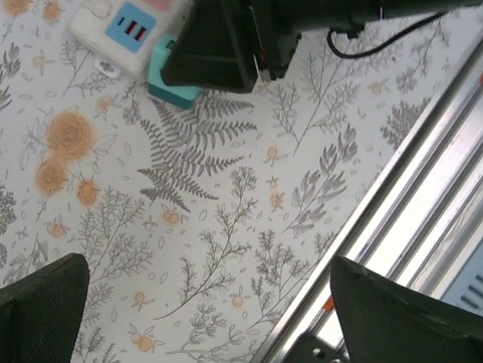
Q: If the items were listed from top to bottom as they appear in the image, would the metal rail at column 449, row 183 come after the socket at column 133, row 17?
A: Yes.
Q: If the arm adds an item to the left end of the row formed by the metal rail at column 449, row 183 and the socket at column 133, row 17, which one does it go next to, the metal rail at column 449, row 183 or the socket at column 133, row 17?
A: The socket.
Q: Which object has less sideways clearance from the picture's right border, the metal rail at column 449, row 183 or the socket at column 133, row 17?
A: The metal rail.
